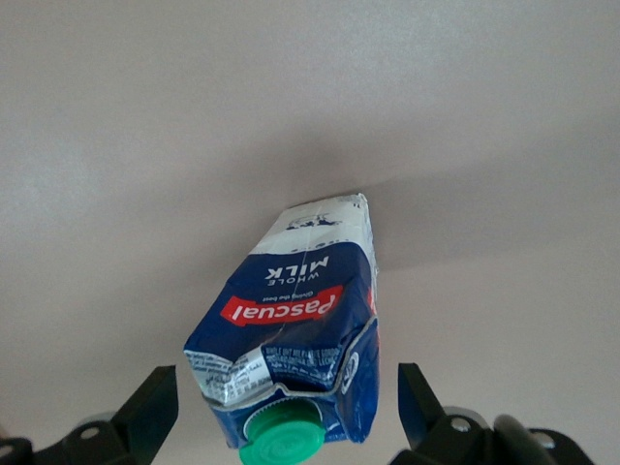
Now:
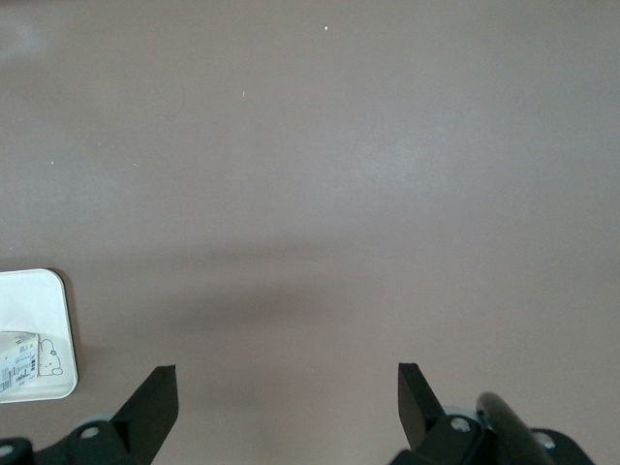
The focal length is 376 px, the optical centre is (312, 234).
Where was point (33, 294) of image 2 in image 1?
out of view
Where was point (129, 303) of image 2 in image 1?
[21, 353]
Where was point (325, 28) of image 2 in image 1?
out of view
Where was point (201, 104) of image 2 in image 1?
out of view
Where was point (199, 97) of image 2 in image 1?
out of view
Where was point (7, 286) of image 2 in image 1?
out of view
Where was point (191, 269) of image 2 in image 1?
[77, 288]
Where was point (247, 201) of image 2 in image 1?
[107, 159]
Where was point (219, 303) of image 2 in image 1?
[138, 325]
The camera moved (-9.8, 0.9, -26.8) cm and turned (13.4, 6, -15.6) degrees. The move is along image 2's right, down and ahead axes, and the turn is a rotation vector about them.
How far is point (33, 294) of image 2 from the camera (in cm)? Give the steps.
Match in image 1: out of view, so can't triangulate
Estimated depth: about 60.7 cm
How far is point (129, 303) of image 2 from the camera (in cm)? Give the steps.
Match in image 1: (21, 353)
Lens distortion: small
Corrected for the turn = (21, 353) rotated by (-13.4, -6, 15.6) degrees = (-118, 367)
Shift in x = -118 - 129 = -247 px
Pixels from centre = -118 - 312 = -430 px
Depth = (focal length * move right - pixels from centre * move ahead) / shift = (376 * (-9.8) - (-430) * (-26.8)) / (-247) = (-3684.8 - 11524) / (-247) = -15208.8 / (-247) = 61.6 cm
